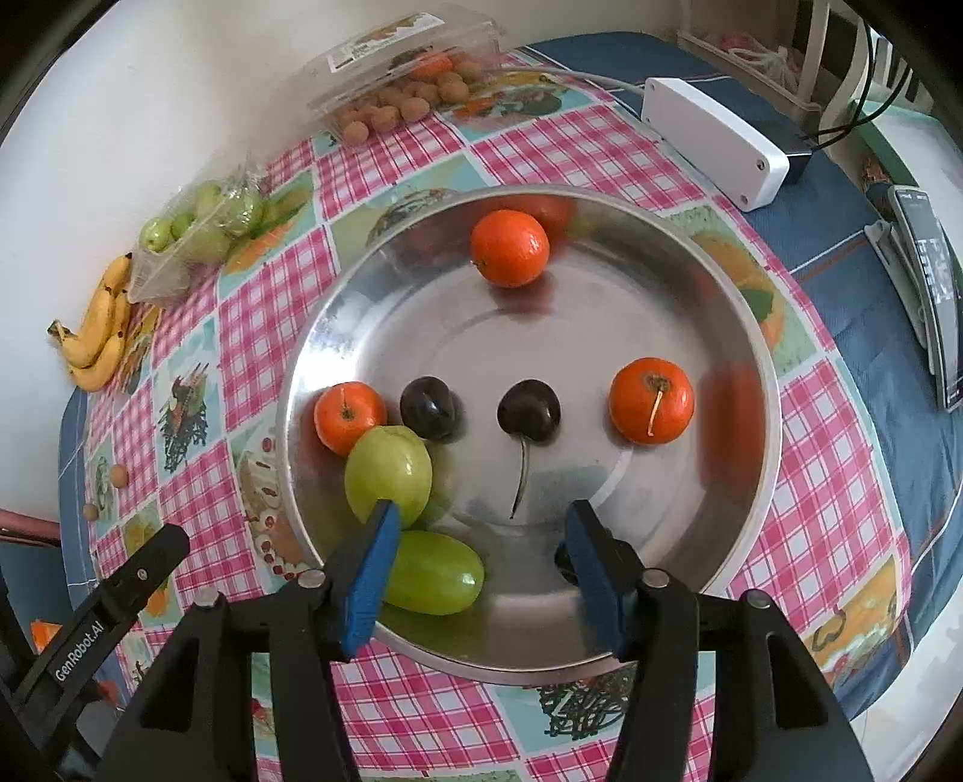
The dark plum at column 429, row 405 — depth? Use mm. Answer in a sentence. In this image, the depth of the dark plum at column 429, row 405 is roughly 162 mm.
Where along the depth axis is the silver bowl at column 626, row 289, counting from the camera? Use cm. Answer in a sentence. The silver bowl at column 626, row 289 sits 17 cm from the camera.
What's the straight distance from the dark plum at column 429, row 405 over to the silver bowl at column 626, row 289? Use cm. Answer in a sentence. As the crow flies, the dark plum at column 429, row 405 to the silver bowl at column 626, row 289 is 12 cm.
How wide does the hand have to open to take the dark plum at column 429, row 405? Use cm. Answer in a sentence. The dark plum at column 429, row 405 has a width of 3 cm.
